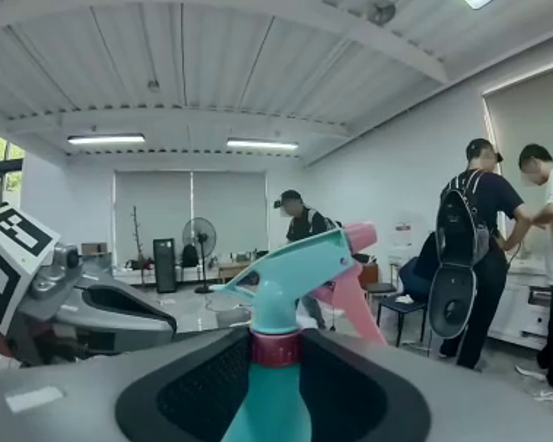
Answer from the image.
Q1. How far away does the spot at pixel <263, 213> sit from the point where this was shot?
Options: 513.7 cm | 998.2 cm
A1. 513.7 cm

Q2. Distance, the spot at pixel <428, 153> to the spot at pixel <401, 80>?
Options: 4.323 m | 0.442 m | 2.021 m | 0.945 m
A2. 0.945 m

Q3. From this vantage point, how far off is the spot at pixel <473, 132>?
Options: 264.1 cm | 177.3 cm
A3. 177.3 cm

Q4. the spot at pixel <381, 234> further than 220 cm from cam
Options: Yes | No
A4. Yes

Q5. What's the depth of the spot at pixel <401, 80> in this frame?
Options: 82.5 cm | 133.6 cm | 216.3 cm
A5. 216.3 cm

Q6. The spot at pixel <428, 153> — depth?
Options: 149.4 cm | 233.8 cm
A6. 233.8 cm

